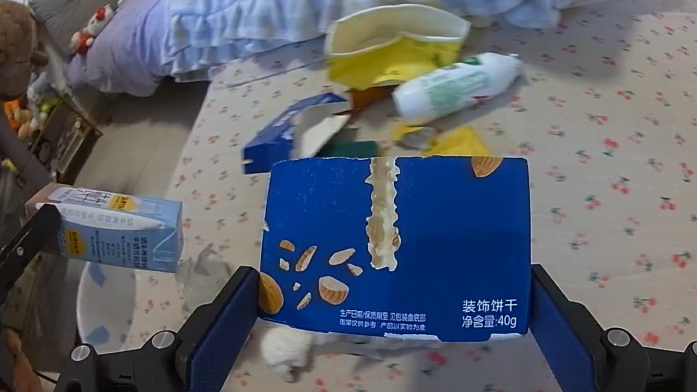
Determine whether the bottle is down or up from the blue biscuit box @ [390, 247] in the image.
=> up
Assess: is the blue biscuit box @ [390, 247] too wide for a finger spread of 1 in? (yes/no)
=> yes
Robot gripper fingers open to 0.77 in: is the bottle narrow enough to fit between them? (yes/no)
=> no
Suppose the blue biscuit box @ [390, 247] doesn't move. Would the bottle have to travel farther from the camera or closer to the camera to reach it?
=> closer
